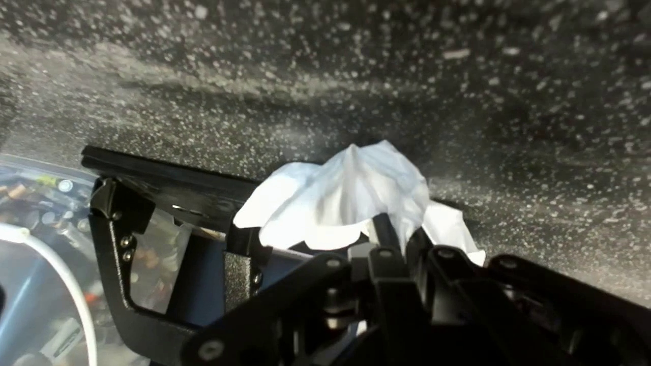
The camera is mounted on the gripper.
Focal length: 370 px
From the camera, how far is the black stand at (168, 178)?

Roughly 0.25 meters from the viewpoint.

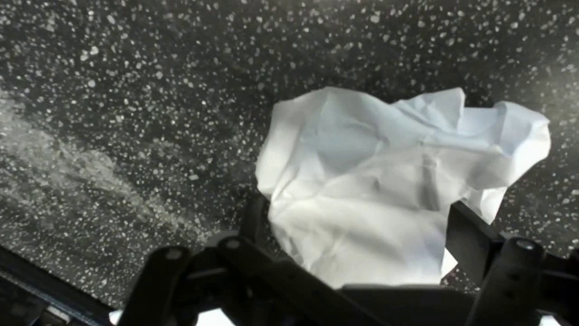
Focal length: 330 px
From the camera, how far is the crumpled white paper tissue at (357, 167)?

Roughly 0.15 meters from the viewpoint.

